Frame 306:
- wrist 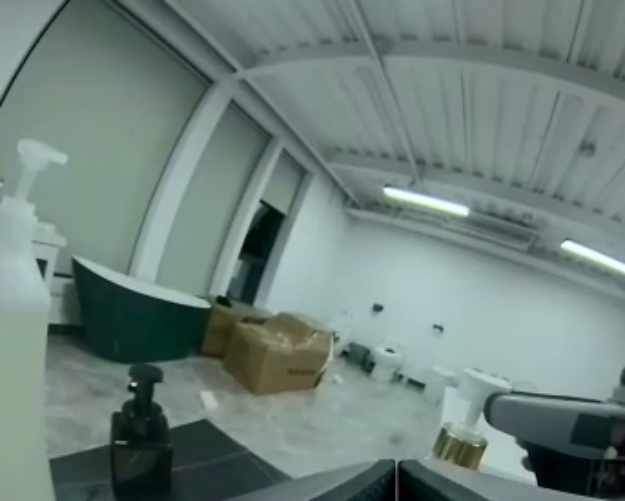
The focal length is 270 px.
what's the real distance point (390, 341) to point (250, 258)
8.5 ft.
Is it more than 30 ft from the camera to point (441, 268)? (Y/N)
N.
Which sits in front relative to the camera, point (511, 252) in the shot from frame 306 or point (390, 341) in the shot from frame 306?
Point (511, 252) in the shot from frame 306.
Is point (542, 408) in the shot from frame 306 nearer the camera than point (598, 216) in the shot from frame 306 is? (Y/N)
Y.
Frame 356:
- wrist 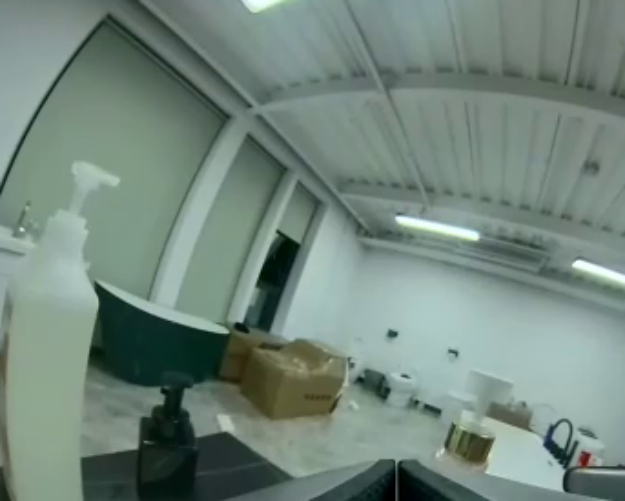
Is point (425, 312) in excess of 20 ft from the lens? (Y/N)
N.
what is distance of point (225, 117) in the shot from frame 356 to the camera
10.3 ft.
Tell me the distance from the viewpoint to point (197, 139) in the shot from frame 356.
9.7 ft.
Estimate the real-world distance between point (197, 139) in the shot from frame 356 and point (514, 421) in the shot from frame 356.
16.4 ft.
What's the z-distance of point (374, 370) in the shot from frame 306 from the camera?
12.4 ft.
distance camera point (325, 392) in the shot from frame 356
8.0 ft.
